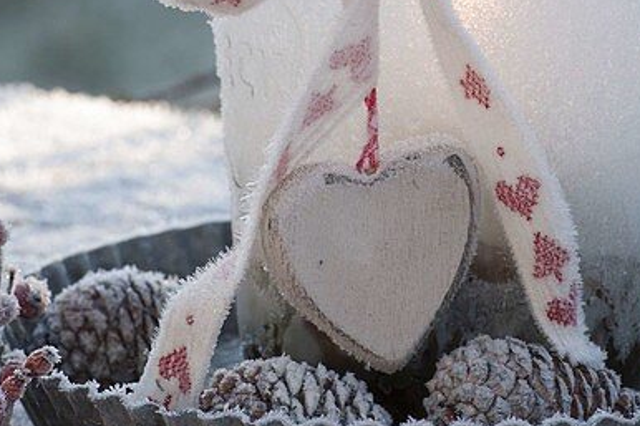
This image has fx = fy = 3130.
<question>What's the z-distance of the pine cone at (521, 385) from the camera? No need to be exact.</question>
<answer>78 cm</answer>
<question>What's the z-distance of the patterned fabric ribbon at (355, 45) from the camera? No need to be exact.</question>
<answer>78 cm</answer>
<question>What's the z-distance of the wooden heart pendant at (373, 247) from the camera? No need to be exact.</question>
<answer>79 cm</answer>
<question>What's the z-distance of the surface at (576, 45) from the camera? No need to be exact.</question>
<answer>81 cm</answer>
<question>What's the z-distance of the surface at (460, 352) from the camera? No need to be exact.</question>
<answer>79 cm</answer>
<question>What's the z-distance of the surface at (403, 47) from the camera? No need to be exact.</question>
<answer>81 cm</answer>
